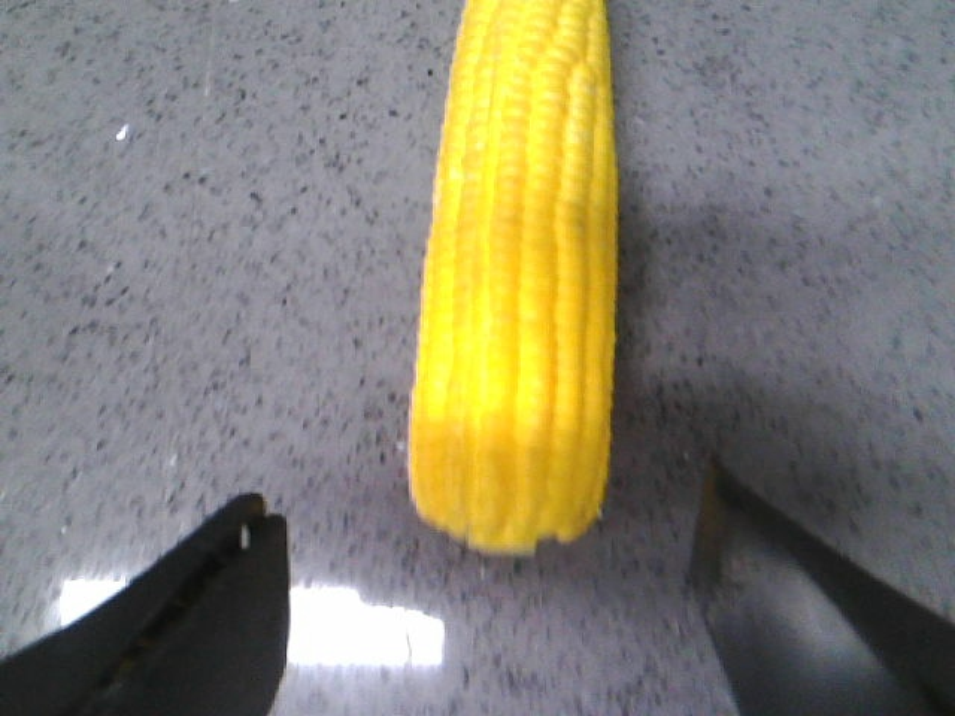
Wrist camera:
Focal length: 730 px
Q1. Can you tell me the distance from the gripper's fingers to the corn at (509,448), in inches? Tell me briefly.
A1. The Euclidean distance from the gripper fingertips to the corn at (509,448) is 2.2in.

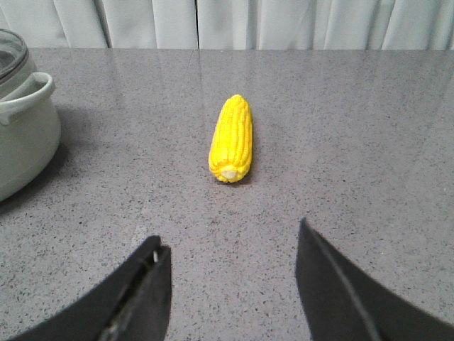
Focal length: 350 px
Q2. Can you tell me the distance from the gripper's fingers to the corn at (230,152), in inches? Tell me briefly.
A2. The Euclidean distance from the gripper fingertips to the corn at (230,152) is 11.5in.

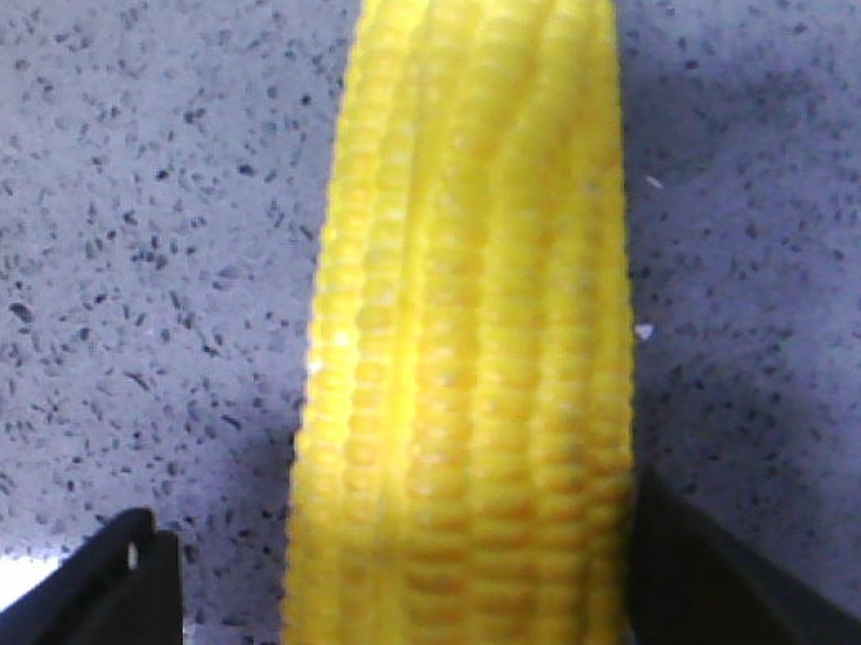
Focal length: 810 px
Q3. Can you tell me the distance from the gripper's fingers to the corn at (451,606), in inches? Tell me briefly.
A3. The Euclidean distance from the gripper fingertips to the corn at (451,606) is 0.6in.

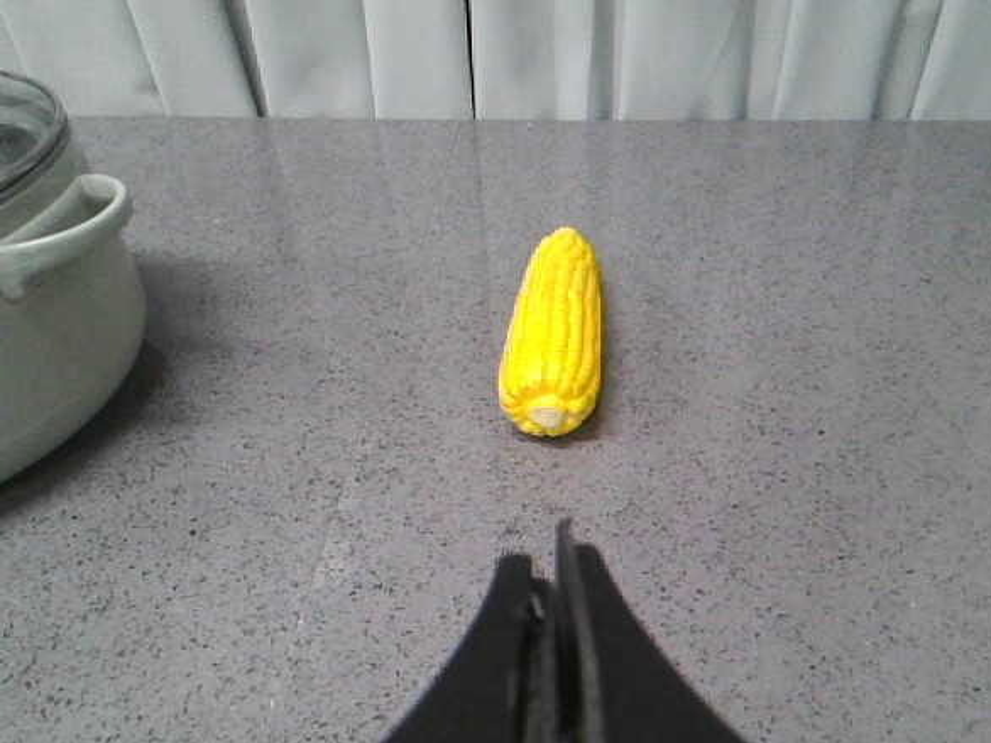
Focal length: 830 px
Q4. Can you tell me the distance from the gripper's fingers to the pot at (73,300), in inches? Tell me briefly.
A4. The Euclidean distance from the gripper fingertips to the pot at (73,300) is 13.7in.

